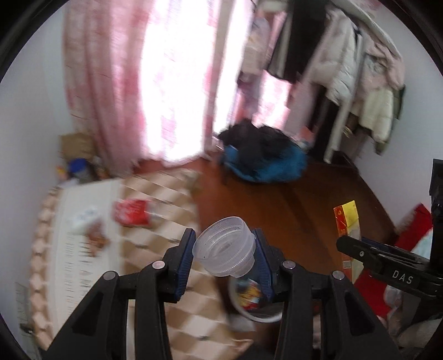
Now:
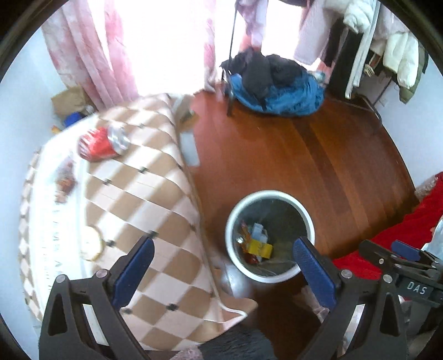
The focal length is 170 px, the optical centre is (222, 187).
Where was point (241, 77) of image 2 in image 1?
[236, 149]
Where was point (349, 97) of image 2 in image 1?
[329, 161]
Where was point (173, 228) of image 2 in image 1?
[202, 284]
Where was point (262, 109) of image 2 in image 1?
[252, 179]
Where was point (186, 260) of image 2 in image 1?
[213, 305]
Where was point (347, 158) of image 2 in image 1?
[327, 215]
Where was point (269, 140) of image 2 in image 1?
[258, 207]
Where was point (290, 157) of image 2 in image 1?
[276, 221]
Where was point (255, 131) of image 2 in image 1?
[246, 198]
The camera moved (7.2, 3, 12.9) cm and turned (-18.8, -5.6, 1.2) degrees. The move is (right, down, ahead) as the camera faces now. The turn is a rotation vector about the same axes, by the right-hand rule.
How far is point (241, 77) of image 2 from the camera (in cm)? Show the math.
Match in image 1: (236, 149)
Lens distortion: too large to triangulate
Estimated depth: about 78.8 cm
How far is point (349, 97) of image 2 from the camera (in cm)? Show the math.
Match in image 1: (329, 161)
Lens distortion: too large to triangulate
Estimated depth: about 65.7 cm
